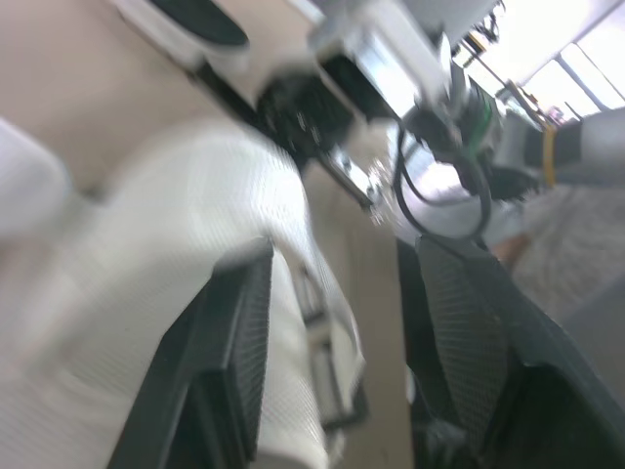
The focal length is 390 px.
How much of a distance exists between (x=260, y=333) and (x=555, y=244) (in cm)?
95.1

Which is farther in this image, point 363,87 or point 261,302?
point 363,87

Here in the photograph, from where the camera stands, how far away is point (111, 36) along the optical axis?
276mm

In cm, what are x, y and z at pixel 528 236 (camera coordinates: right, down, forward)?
(52.2, 1.3, 95.2)

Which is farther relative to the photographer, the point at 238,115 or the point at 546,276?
the point at 546,276

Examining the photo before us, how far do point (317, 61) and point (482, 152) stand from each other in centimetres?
19.9

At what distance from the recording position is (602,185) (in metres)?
0.318

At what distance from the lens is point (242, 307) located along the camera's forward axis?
6.9 cm

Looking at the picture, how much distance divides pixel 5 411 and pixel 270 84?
0.174 metres

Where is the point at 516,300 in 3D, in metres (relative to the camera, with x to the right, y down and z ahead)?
(0.035, 0.012, 0.067)

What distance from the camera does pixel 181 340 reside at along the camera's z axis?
0.064m

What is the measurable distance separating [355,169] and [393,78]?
0.068 meters

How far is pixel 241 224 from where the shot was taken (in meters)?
0.118

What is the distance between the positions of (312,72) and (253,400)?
162 mm

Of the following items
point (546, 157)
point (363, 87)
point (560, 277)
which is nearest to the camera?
point (363, 87)

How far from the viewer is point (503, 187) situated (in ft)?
1.121

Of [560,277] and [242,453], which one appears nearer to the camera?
[242,453]

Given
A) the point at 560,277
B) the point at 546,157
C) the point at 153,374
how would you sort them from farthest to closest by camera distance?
the point at 560,277
the point at 546,157
the point at 153,374

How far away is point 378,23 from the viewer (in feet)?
0.475

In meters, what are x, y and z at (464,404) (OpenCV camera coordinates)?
(0.028, 0.033, 0.074)

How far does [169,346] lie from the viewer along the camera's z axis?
0.064 meters

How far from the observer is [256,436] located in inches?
2.90
